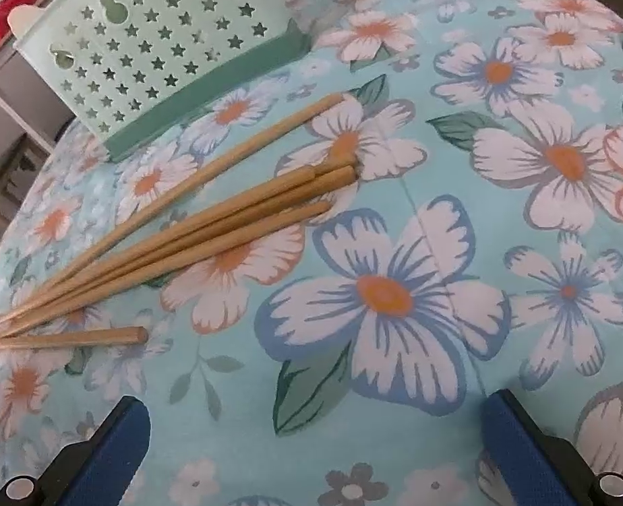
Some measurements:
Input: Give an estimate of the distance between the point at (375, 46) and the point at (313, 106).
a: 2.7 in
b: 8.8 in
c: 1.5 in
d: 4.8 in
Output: a
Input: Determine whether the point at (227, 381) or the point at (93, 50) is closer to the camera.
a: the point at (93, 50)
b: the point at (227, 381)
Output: b
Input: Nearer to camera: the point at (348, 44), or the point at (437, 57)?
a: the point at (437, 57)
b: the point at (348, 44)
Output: a
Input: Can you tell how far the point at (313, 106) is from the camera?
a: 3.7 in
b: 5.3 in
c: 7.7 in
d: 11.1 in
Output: c
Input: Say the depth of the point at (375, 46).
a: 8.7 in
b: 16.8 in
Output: a
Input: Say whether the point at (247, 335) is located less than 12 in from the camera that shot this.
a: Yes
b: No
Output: a
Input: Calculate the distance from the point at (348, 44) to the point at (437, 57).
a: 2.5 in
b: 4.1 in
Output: a
